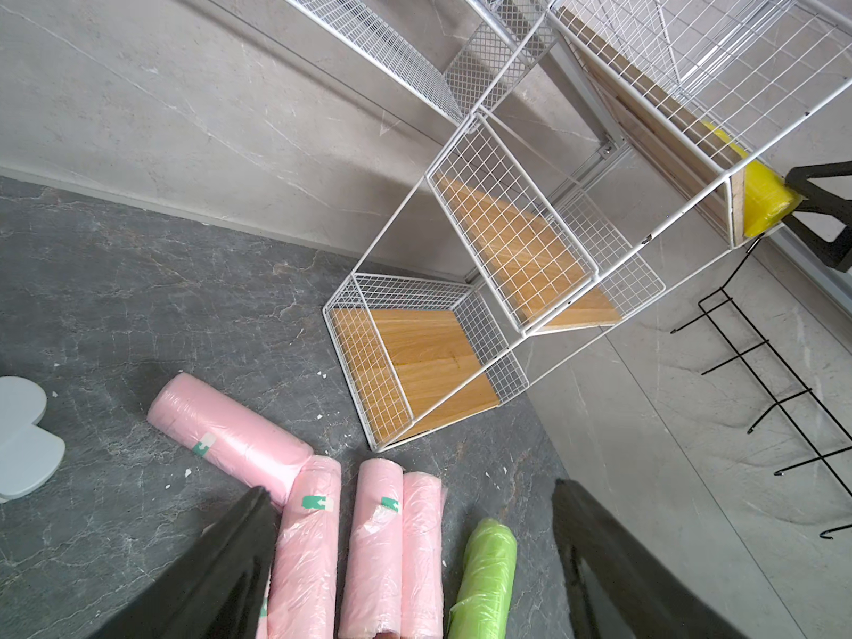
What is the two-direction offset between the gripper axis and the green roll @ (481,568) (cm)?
Right 7.2 centimetres; down 32.5 centimetres.
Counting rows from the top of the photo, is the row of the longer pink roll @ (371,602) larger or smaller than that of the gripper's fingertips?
Larger.
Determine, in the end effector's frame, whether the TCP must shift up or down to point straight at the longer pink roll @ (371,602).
Down.
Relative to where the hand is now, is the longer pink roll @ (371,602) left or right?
Left.
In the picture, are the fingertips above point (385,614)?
Yes.
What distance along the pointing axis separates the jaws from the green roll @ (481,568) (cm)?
Approximately 16.3 centimetres.
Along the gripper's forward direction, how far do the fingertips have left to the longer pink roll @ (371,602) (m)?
Approximately 0.097 metres.
